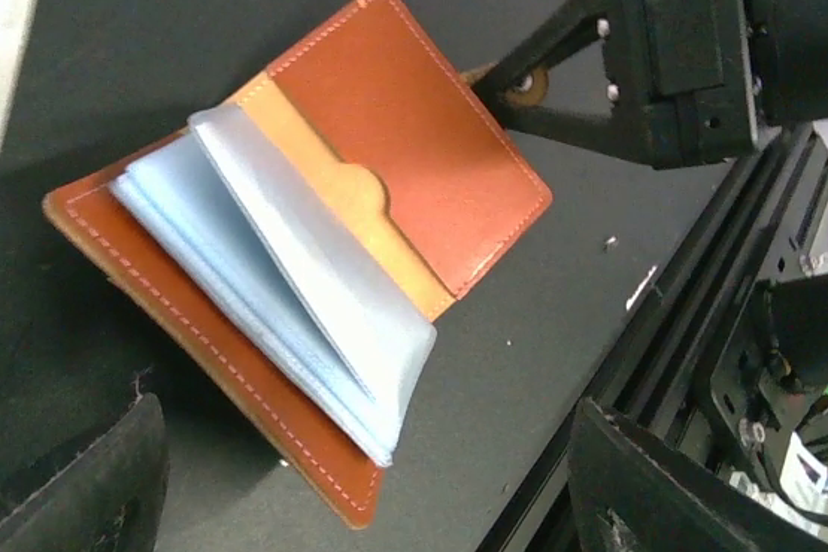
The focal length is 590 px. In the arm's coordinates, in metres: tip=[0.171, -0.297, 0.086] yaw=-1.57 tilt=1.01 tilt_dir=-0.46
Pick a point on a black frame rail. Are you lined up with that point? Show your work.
Black frame rail: pixel (692, 320)
Going straight down, the gripper lands at: (201, 456)
Gap right in the image ≈ 0.271 m
Gap up in the image ≈ 0.080 m
Image right, in the arm's axes = (cos(yaw), sin(yaw)) = (cos(-1.57), sin(-1.57)) = (0.001, -1.000)
Image up, in the arm's axes = (-sin(yaw), cos(yaw)) = (1.000, 0.001)
Move = gap right × image right + gap up × image up = 0.271 × (0.001, -1.000) + 0.080 × (1.000, 0.001) = (0.080, -0.271) m
New position = tip + move = (0.171, -0.297) + (0.080, -0.271) = (0.251, -0.568) m
Length of the move = √(0.080² + (-0.271)²) = 0.283 m
Lined up (within 0.02 m)? 0.283 ≥ 0.02, so no
